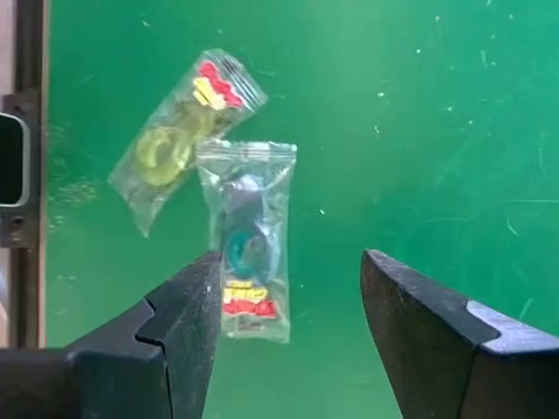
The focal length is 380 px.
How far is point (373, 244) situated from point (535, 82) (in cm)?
7.7

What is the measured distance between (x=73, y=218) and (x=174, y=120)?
6.8 centimetres

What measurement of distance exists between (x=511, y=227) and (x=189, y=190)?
12.0 centimetres

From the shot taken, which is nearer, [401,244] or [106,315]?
[401,244]

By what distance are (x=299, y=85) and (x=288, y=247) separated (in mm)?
64

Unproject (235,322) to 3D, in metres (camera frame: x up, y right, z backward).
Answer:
(-0.044, -0.017, -0.148)

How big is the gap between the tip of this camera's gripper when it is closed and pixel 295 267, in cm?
3.7

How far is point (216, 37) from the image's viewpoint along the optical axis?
161 millimetres

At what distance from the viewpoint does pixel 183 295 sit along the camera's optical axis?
76mm

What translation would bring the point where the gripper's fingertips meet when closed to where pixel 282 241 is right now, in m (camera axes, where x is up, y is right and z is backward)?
(0.005, -0.006, -0.039)

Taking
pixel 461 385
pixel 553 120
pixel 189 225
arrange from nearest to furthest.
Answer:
pixel 461 385
pixel 553 120
pixel 189 225

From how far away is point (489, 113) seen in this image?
133mm

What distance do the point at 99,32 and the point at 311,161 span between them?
122mm

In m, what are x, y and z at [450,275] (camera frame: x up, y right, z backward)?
(-0.023, 0.059, -0.133)

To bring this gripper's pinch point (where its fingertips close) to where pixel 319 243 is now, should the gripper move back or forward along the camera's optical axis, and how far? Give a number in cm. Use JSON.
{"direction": "forward", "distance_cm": 3.5}

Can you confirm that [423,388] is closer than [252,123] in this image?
Yes

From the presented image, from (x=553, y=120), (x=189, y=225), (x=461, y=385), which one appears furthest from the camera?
(x=189, y=225)

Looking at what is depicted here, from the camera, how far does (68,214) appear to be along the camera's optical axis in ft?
0.57

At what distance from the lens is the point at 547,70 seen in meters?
0.13

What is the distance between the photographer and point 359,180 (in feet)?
0.47

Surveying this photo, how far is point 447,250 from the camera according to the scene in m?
0.13

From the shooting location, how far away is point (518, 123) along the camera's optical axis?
131 mm

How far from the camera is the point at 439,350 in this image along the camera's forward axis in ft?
0.23

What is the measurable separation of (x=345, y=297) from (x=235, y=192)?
0.192 ft

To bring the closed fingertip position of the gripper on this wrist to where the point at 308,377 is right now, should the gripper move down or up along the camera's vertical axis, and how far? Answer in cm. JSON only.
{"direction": "down", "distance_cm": 4.5}

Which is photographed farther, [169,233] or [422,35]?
[169,233]

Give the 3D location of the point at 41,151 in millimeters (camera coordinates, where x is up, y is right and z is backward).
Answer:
(28, -117, -181)
